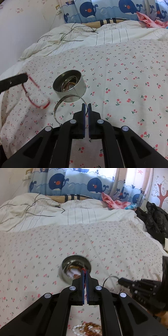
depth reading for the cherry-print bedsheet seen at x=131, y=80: 19.3 centimetres
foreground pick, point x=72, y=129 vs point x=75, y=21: point x=72, y=129
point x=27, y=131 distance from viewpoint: 18.7 centimetres
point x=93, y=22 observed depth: 71.0 centimetres
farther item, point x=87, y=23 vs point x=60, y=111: point x=87, y=23
